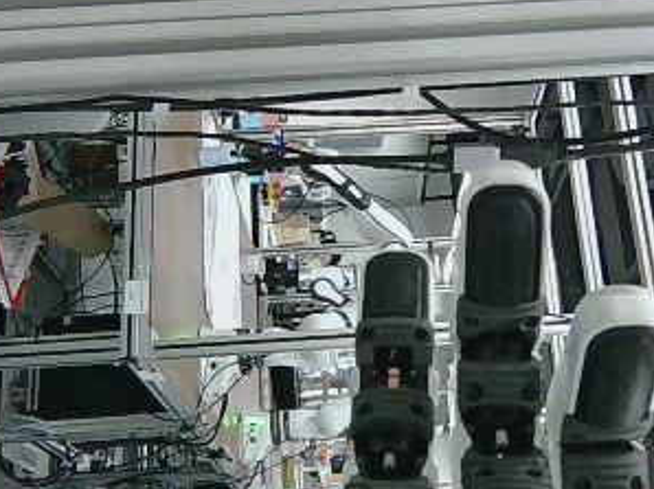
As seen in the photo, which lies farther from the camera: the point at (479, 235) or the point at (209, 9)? the point at (209, 9)
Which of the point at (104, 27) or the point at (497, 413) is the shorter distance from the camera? the point at (497, 413)
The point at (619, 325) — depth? 0.201 m
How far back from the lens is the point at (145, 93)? 0.505 m
